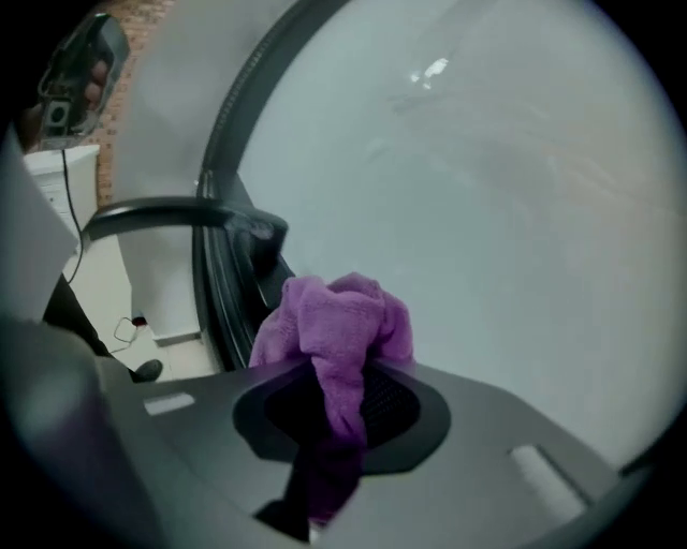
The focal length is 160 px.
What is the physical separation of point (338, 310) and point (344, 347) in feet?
0.064

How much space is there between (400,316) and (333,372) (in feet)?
0.162

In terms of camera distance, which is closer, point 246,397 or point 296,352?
point 246,397

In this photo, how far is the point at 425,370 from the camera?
0.068 meters

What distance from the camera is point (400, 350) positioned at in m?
0.089

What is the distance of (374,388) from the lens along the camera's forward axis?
7.5 cm

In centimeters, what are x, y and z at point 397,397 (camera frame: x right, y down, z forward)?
(2.4, 5.6, 6.0)

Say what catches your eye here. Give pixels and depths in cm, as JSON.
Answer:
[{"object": "cloth", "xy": [337, 316], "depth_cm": 8.1}]

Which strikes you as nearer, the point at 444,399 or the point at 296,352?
the point at 444,399

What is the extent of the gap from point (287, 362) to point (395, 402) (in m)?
0.058

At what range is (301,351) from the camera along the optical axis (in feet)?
0.279

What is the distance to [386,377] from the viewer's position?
6.8 centimetres

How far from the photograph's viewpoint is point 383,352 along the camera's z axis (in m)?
0.089

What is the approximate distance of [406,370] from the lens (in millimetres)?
70

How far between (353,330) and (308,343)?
2.4cm

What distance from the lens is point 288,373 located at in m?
0.067

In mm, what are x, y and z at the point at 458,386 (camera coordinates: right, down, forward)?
(46, 47, 49)
